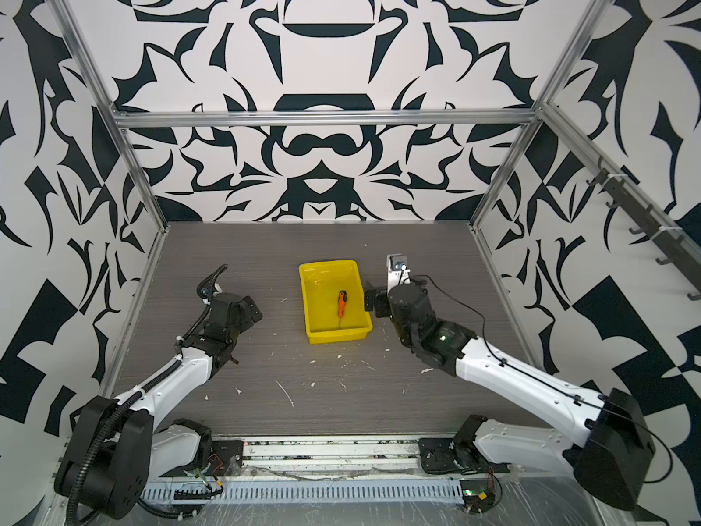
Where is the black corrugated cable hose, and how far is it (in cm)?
(176, 357), 57.9 cm
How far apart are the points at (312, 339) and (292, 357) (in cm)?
7.4
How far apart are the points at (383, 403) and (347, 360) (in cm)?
14.0
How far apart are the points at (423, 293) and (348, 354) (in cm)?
40.6
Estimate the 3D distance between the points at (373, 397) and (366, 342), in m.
0.148
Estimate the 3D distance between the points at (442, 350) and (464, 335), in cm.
5.2
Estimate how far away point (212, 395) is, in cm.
84.7
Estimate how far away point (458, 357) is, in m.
0.539
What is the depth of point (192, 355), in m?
0.588
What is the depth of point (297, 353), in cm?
92.4
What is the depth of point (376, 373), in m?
0.878
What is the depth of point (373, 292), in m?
0.726
